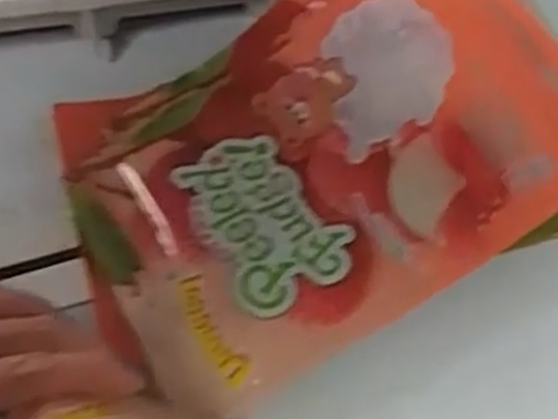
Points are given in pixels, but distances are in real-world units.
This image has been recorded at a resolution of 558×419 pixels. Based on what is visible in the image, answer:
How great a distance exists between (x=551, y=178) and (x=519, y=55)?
0.065 m

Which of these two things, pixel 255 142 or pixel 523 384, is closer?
pixel 523 384

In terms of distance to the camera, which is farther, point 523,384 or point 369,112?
point 369,112

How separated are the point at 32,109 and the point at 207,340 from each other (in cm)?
18.4

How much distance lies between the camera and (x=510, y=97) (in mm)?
396

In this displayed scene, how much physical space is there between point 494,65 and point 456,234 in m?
0.087

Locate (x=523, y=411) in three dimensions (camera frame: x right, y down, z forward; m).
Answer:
(0.112, 0.093, 0.378)

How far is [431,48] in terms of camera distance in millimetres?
412

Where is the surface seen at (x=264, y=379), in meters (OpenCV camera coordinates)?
(-0.006, 0.075, 0.381)

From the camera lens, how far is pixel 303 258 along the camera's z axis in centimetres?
39.9

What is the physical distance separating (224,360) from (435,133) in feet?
0.487

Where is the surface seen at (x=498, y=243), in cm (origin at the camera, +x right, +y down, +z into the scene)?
(10.5, 1.7, 38.9)

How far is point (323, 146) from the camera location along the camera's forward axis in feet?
1.408

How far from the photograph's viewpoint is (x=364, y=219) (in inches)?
16.05

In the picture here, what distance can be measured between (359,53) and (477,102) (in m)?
0.070

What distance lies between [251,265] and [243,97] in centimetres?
9.9

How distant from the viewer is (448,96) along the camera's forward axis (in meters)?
0.409

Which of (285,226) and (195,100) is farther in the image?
(195,100)

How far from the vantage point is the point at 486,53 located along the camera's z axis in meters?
0.403

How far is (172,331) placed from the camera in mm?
397

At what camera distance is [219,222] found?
1.352 ft
